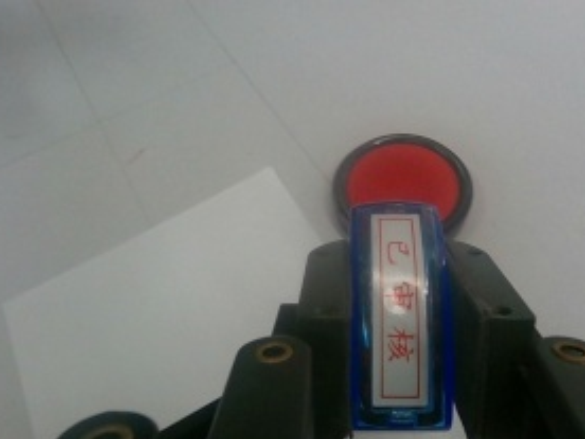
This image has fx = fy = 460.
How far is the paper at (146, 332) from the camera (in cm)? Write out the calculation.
Actual size ≈ 14.5 cm
Edge pixels: (26, 395), (316, 245)
Apparent size = √((316 − 26)² + (395 − 245)²) = 326 px
Distance from the camera = focal length × actual size ÷ apparent size = 460 × 14.5 ÷ 326 = 20.5 cm
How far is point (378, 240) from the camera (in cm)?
9.9
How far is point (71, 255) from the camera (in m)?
0.23
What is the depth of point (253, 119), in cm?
27.4
